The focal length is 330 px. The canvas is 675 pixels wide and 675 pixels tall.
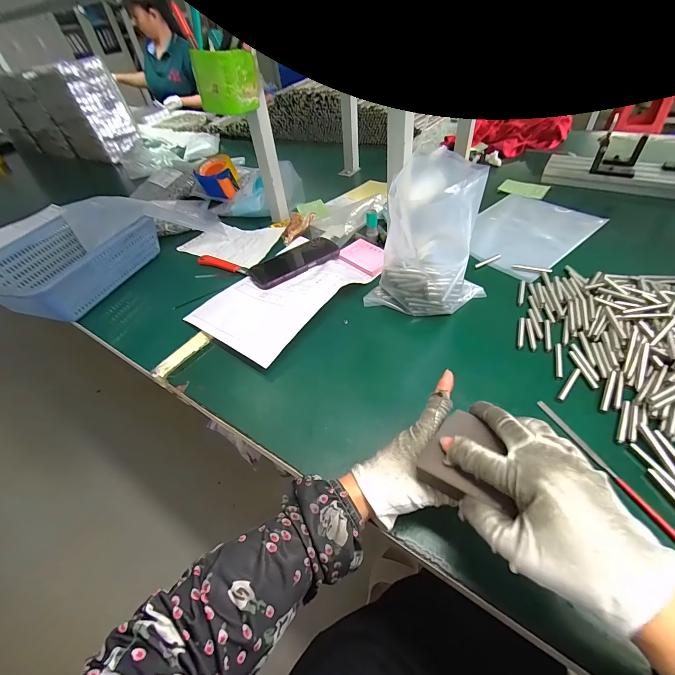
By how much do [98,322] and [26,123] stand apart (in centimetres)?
204.0

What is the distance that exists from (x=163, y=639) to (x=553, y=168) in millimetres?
1035

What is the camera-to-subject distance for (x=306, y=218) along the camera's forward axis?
2.282ft

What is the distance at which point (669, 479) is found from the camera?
314mm

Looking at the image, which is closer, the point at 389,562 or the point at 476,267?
the point at 476,267

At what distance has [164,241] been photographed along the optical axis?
2.519 feet

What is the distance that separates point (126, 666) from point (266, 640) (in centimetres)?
9.0

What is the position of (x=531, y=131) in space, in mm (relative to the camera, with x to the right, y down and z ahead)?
(552, -586, 940)

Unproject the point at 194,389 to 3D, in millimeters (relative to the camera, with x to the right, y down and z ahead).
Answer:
(-196, 72, 453)

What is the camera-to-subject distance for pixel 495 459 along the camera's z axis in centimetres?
23.9

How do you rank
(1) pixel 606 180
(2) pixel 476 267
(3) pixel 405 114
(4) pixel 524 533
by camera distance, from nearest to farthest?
(4) pixel 524 533
(3) pixel 405 114
(2) pixel 476 267
(1) pixel 606 180

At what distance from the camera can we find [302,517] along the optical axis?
27.5 cm

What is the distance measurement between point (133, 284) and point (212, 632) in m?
0.671

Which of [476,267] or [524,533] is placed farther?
[476,267]

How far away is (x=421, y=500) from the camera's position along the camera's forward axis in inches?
11.12

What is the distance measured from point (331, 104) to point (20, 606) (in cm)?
231.8

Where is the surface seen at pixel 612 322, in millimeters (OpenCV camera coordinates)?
(370, -20, 445)

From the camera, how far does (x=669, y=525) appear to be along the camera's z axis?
0.288 metres

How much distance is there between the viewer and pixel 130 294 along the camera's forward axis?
69.8 cm

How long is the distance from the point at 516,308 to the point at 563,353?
0.327 feet

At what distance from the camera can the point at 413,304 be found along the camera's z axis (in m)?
0.505

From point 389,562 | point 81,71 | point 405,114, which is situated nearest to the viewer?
point 405,114
